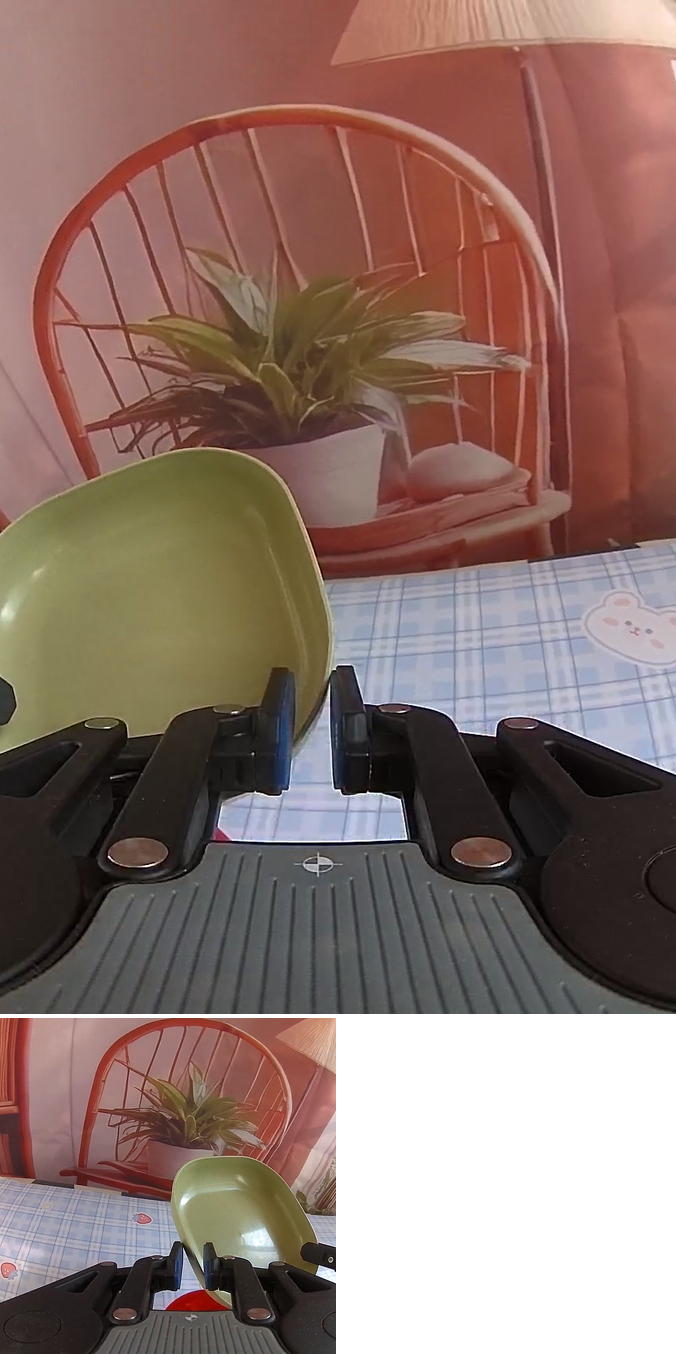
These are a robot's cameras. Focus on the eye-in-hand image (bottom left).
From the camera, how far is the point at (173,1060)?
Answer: 34.6 cm.
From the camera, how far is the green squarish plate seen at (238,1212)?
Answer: 21.1 cm.
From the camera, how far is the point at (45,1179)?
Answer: 46.9 cm.
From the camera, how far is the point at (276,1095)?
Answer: 39.5 cm.
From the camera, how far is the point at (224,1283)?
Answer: 9.7 cm.
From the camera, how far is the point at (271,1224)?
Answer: 21.3 cm.
